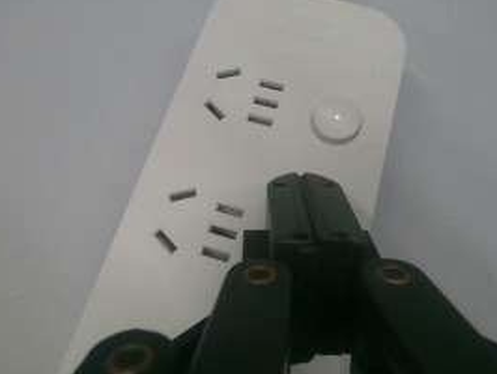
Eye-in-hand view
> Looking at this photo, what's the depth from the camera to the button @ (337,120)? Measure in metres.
0.121 m.
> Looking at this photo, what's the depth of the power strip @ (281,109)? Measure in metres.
0.124 m.
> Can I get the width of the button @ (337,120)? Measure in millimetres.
14 mm.
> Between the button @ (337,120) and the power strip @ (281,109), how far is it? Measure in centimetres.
1.7 cm.
